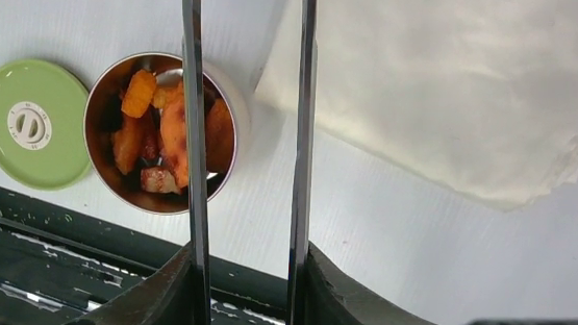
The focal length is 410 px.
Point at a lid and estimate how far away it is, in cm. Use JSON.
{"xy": [31, 101], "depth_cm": 35.2}
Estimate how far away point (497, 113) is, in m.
0.287
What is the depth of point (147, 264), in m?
0.404
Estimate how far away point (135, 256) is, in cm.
40.9
